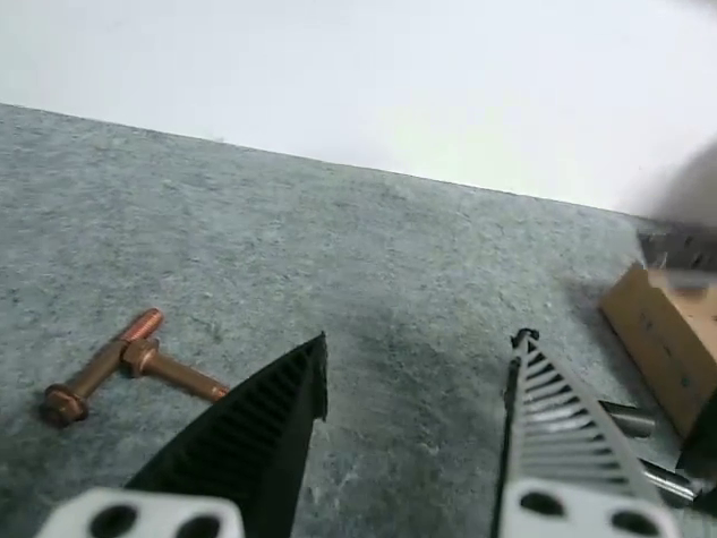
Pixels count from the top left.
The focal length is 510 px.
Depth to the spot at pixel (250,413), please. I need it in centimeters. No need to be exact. ~10 centimeters
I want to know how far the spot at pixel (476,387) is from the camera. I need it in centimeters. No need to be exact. ~31 centimeters
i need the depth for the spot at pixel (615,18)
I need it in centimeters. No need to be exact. ~42 centimeters
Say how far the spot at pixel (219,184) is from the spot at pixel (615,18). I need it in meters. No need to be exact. ~0.35 meters
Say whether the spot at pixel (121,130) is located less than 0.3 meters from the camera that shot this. No
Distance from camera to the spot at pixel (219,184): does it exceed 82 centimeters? No
